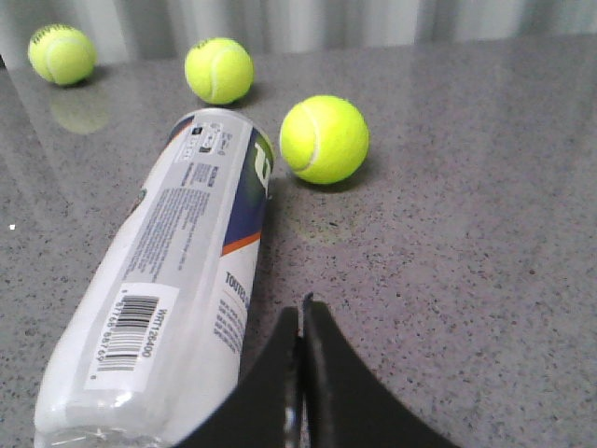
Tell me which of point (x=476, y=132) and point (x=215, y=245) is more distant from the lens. Point (x=476, y=132).
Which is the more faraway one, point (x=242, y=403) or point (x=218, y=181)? Point (x=218, y=181).
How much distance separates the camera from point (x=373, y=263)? 28.9 centimetres.
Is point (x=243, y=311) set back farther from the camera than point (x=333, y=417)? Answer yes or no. Yes.
